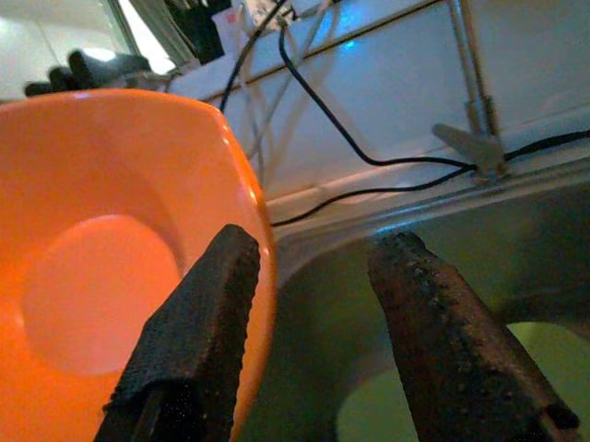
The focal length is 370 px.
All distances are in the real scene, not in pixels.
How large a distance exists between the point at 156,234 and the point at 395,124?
33.7 centimetres

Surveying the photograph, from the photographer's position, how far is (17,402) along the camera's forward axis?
0.181m

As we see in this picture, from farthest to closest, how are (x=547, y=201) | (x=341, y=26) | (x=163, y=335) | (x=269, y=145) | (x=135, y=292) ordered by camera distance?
(x=269, y=145)
(x=341, y=26)
(x=547, y=201)
(x=135, y=292)
(x=163, y=335)

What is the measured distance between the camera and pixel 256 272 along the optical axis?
9.5 centimetres

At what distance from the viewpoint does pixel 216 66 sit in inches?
18.43

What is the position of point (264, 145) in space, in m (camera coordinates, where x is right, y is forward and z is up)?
(-0.044, 0.509, 0.096)

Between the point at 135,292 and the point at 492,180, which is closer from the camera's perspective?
the point at 135,292

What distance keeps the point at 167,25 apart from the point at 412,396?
609 mm

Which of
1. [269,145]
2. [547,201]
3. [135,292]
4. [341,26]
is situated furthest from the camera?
[269,145]

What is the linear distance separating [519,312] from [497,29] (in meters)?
0.309

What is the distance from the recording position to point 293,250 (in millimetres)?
441

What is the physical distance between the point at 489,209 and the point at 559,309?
13.1 centimetres

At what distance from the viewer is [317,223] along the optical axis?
1.597 ft

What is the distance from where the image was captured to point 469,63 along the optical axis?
1.233ft

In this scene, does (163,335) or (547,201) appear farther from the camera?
(547,201)

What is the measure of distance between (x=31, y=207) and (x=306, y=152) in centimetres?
34.0

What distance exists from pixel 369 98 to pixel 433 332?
0.423 meters

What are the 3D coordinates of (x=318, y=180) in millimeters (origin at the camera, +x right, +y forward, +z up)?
(32, 515, 50)

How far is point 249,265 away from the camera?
0.089 m

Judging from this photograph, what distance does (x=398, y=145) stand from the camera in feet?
1.533

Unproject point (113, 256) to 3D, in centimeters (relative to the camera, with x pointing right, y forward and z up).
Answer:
(-10.8, 21.8, -2.4)

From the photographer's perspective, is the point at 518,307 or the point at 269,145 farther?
the point at 269,145

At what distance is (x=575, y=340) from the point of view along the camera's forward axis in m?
0.333
